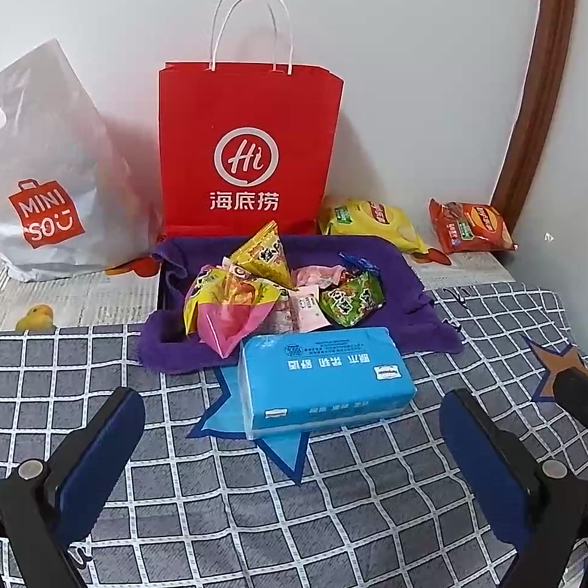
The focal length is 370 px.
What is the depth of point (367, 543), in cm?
24.7
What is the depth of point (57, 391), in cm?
32.0
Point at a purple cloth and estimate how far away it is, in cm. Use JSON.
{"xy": [177, 353], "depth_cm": 35.1}
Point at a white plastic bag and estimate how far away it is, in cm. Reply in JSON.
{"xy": [44, 180], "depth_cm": 35.5}
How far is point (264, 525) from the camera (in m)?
0.257
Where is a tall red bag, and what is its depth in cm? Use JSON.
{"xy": [246, 135], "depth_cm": 43.9}
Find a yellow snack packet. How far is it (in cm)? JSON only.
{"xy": [260, 256], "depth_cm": 44.9}
